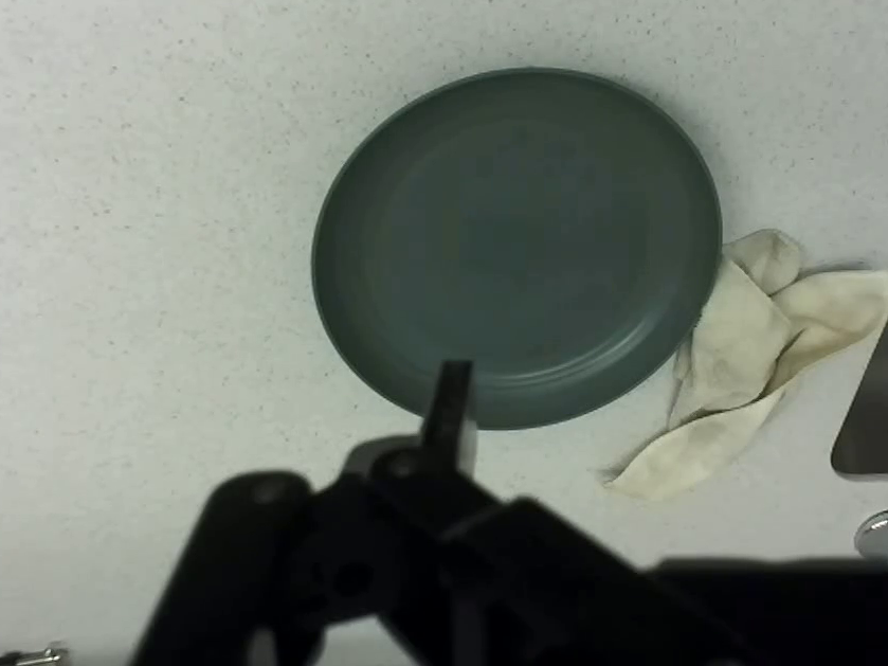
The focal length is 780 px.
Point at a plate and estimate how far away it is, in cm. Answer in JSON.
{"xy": [527, 233], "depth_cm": 49.3}
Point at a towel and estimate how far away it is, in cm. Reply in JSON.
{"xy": [727, 349], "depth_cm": 51.4}
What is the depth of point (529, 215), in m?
0.49
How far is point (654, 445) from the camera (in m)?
0.60
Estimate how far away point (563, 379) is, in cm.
54.9
